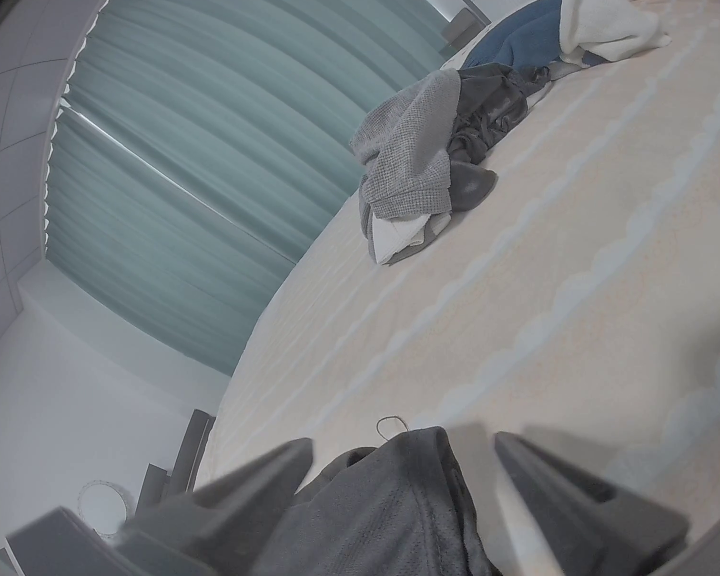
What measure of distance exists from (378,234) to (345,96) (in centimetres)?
132.1

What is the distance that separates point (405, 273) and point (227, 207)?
1.631 meters

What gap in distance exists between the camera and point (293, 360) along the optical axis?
16.23 inches

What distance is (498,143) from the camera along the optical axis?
0.253m

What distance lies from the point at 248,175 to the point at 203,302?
1.099m

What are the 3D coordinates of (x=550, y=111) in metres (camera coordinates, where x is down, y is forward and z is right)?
(-0.206, 0.196, 0.201)

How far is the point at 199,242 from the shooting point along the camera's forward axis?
162.8 cm

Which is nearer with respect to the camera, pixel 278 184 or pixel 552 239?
pixel 552 239

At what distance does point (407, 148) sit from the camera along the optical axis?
0.210m

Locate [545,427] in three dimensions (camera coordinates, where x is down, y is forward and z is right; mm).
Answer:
(56, 74, 75)

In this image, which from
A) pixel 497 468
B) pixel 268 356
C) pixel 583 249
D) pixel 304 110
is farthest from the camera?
pixel 304 110

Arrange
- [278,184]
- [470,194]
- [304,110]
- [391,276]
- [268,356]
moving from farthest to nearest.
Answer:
[278,184], [304,110], [268,356], [391,276], [470,194]

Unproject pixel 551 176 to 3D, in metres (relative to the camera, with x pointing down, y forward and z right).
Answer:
(-0.091, 0.149, 0.143)

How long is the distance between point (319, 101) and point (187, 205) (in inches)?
41.70

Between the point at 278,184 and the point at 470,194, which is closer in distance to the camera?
the point at 470,194

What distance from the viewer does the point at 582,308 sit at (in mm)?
88

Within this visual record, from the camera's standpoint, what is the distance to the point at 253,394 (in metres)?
0.560

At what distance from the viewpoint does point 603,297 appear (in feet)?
0.264

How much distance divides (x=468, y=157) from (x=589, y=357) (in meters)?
0.243

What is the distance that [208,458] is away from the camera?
0.703 meters

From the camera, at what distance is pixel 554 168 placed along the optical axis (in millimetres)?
150

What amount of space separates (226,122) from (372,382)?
5.444ft

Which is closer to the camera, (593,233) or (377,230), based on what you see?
(593,233)
